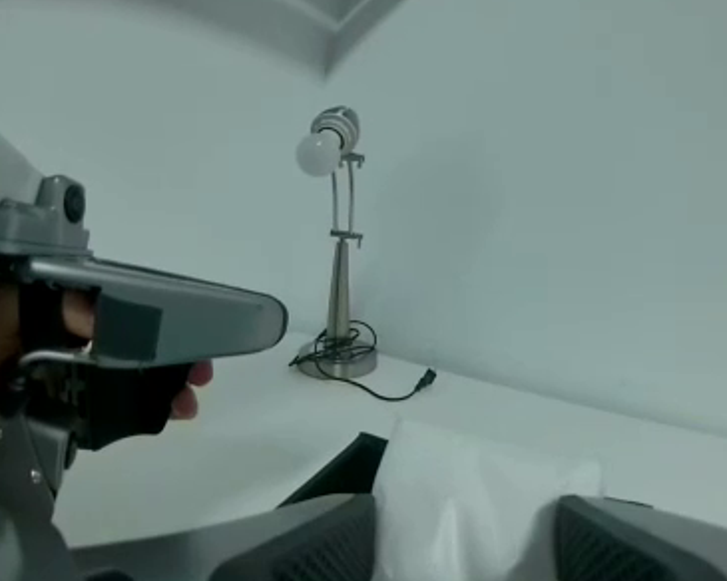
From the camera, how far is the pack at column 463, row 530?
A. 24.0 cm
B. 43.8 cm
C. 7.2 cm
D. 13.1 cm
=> C.
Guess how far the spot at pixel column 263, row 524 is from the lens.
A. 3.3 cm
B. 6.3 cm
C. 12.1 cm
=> B.
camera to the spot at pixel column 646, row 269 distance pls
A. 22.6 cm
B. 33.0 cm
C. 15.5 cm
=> B.
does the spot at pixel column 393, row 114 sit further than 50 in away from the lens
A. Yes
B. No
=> B.
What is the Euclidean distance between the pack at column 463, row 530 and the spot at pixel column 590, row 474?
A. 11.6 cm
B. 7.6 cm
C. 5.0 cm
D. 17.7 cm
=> C.
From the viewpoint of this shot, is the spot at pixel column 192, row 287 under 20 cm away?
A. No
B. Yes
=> B.
